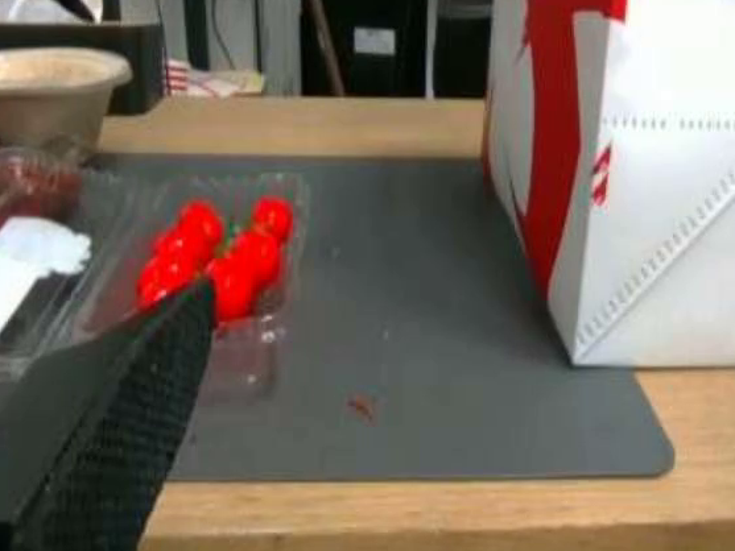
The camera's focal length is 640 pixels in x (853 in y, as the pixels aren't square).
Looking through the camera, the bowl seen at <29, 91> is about 52 centimetres away.
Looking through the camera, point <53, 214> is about 45 centimetres away.
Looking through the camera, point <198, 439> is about 29 centimetres away.
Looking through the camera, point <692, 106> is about 28 centimetres away.
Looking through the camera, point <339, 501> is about 25 centimetres away.
